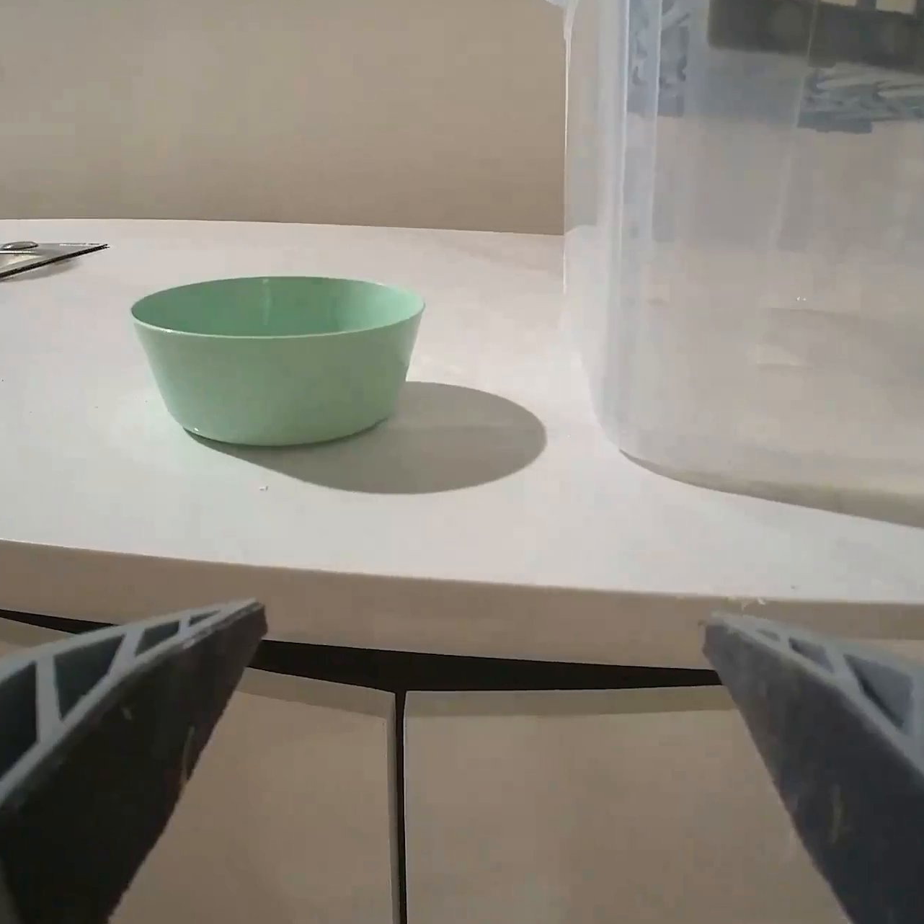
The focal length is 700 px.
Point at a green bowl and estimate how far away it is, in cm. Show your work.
Location: (275, 360)
Edge pixels: (148, 361), (409, 361)
Size in pixels = 409 − 148 = 261 px
Physical size ≈ 9.7 cm
Depth = focal length × physical size / size in pixels = 700 × 9.7 / 261 = 26.0 cm
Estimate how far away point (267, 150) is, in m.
1.126
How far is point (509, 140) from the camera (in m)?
1.114
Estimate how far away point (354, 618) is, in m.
0.194
